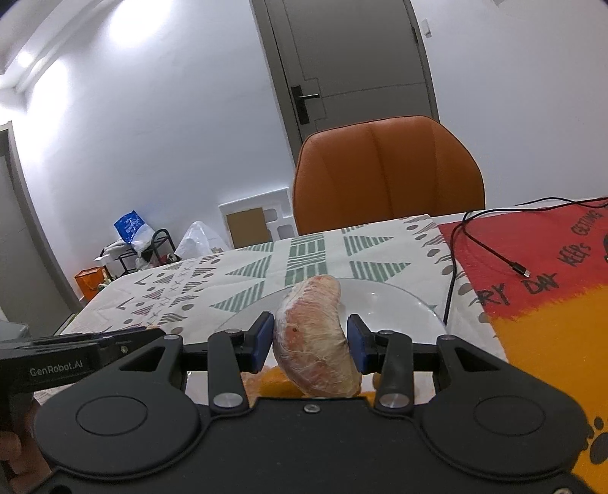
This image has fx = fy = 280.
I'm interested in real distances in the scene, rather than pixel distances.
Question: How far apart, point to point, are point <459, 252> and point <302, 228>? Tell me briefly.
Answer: The distance from point <459, 252> to point <302, 228> is 36.7 cm.

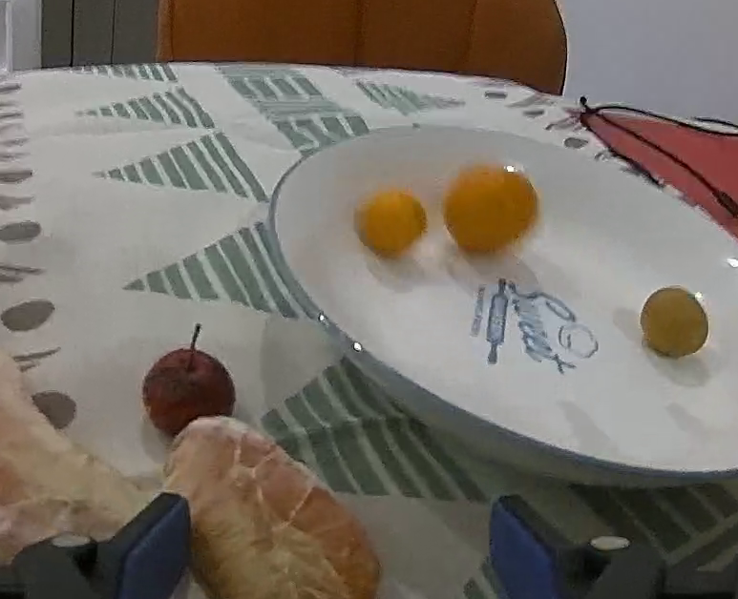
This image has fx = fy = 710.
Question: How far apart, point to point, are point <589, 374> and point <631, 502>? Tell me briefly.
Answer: The distance from point <589, 374> to point <631, 502> is 5.4 cm.

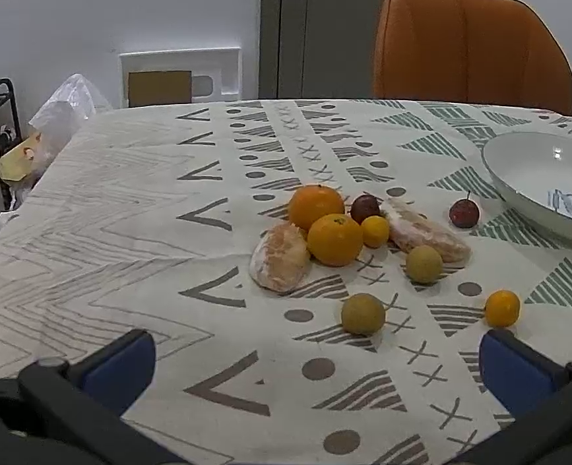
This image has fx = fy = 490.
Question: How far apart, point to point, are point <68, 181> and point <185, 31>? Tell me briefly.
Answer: The distance from point <68, 181> to point <185, 31> is 142.3 cm.

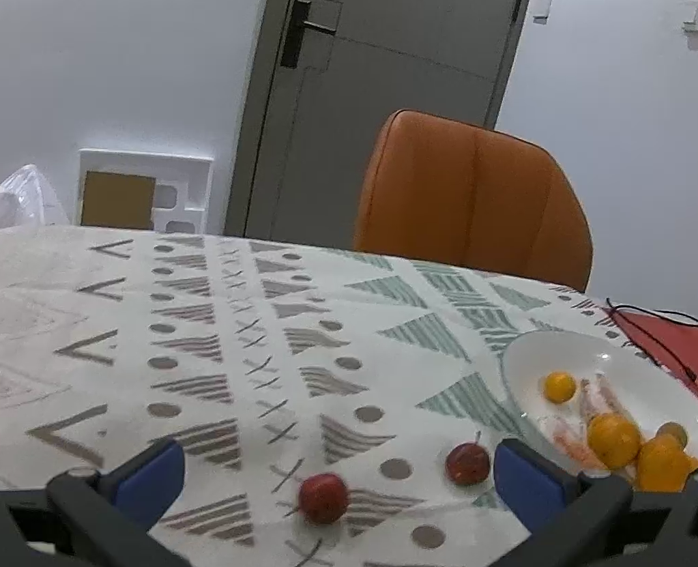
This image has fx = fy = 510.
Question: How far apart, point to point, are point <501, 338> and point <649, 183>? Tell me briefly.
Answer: The distance from point <501, 338> to point <649, 183> is 92.2 cm.

